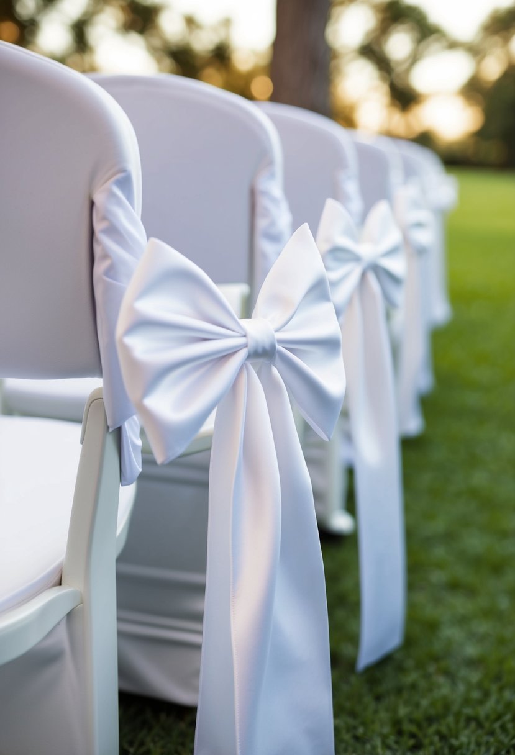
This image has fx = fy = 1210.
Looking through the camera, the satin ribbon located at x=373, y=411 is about 212 cm away.
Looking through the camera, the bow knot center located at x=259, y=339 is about 145 cm away.
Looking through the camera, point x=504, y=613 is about 228 cm away.
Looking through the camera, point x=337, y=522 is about 258 cm away.
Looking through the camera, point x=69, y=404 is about 191 cm away.
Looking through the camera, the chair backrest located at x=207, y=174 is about 188 cm away.
